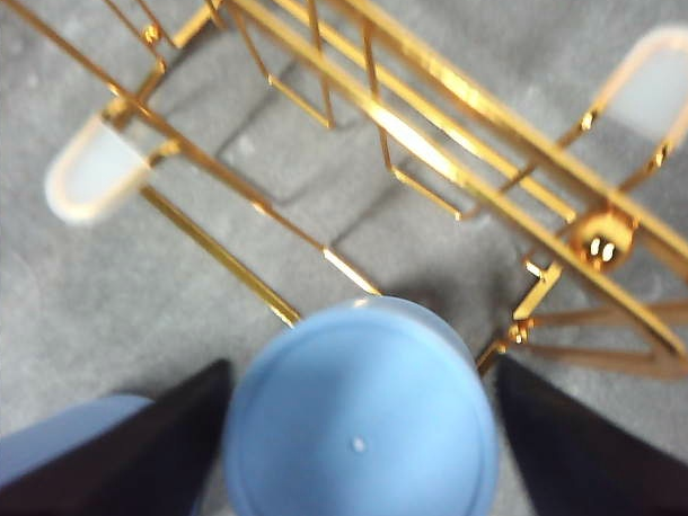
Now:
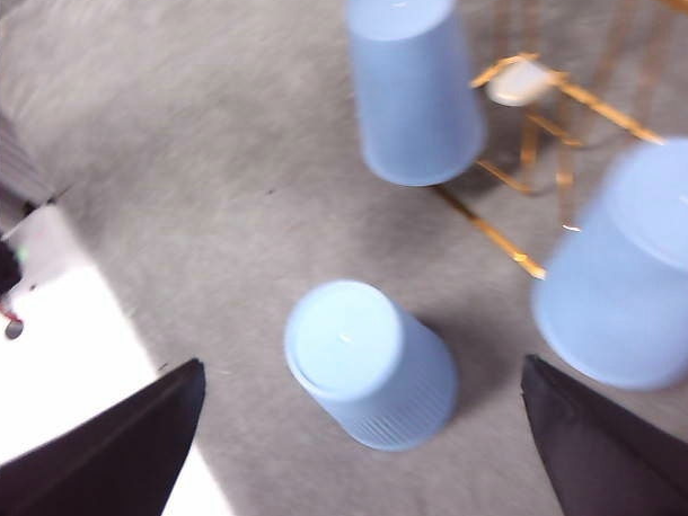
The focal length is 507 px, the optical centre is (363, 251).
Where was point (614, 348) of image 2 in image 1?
out of view
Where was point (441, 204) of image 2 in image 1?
[164, 227]
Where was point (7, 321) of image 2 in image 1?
out of view
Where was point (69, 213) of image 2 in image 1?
out of view
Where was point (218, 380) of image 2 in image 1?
out of view
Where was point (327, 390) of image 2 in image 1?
out of view
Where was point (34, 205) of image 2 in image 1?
out of view
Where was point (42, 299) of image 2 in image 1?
out of view
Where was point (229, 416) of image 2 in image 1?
out of view
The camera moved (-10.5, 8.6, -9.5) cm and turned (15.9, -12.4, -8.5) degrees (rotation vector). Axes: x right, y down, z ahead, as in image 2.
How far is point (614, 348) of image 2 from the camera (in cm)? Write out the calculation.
Same point in image 1: out of view, so can't triangulate
Depth by eye ≈ 22.2 cm
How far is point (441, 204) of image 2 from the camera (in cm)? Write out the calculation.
Same point in image 1: (164, 227)
Lens distortion: small
Without the rotation = (164, 227) rotated by (-15.9, 12.4, 8.5) degrees = (275, 347)
Parallax in x = 275 - 441 = -166 px
Pixels from centre = 275 - 363 = -88 px
Depth = (focal length * move right - pixels from centre * move ahead) / parallax = (507 * (-10.5) - (-88) * (-9.5)) / (-166) = (-5323.5 - 836) / (-166) = -6159.5 / (-166) = 37.1 cm
